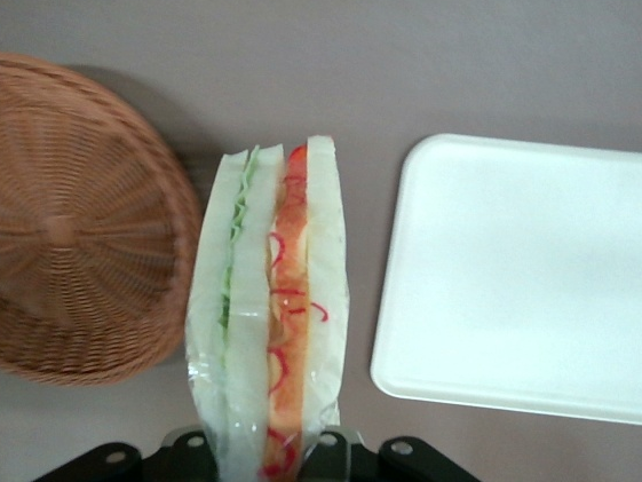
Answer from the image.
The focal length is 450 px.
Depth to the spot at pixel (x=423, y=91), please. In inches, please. I'd say 14.2 in.
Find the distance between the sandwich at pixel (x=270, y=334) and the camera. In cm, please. Around 10.5 cm.
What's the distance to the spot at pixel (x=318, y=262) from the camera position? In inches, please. It's 4.5 in away.
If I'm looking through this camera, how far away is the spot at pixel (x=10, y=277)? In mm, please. Depth: 431 mm.
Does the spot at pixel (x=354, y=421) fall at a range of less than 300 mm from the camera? no
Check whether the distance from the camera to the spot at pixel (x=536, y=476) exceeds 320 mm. yes
